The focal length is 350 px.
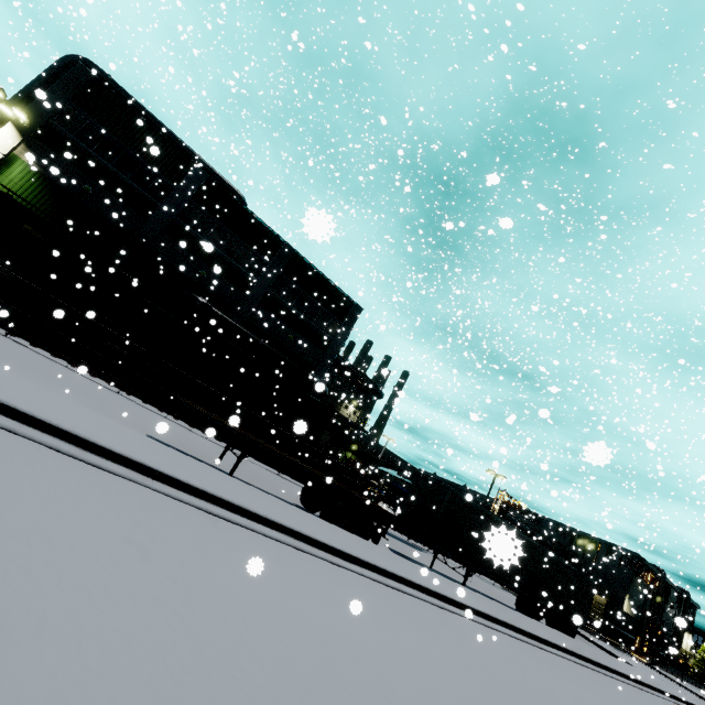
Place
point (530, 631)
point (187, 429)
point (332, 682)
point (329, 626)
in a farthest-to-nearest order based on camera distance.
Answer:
1. point (187, 429)
2. point (530, 631)
3. point (329, 626)
4. point (332, 682)

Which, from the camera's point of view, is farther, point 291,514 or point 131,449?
point 291,514

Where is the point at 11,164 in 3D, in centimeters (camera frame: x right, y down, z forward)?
(-1954, -1076, 2020)

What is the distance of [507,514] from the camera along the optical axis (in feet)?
205

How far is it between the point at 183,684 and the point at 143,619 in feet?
2.34

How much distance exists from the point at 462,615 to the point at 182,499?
9.11 m

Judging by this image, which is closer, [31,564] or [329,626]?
[31,564]

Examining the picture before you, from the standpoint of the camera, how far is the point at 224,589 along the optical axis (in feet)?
14.3

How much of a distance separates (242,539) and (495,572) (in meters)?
17.0

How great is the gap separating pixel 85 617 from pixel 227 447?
1078cm

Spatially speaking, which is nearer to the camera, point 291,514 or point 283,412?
point 291,514

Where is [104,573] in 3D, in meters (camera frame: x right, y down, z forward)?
(-2.40, 2.13, 3.41)

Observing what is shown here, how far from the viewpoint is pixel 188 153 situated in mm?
25703

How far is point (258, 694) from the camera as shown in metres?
2.99

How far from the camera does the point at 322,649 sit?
4285 mm

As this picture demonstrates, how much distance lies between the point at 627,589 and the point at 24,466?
95.4m

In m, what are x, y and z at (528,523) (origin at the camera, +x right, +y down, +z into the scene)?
(33.30, 32.47, 66.81)

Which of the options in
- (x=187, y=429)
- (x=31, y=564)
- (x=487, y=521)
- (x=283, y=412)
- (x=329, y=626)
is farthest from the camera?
(x=283, y=412)

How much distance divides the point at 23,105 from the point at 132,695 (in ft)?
102

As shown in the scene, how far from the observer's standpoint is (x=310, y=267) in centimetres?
2986

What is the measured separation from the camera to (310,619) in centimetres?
488

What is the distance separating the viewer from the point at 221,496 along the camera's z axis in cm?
740

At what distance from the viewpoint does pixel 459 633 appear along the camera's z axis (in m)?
8.52
